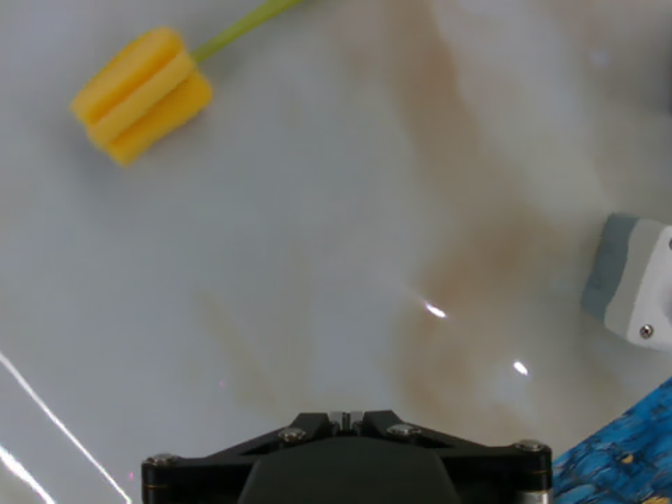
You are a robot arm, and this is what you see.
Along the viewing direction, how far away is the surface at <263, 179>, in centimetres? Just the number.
41.3

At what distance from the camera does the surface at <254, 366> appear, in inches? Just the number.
17.0

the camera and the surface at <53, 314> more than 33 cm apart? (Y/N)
Y

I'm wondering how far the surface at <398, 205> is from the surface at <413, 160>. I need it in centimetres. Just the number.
3.1

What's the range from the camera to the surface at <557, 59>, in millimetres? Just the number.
401

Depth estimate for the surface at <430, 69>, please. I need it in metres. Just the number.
0.402

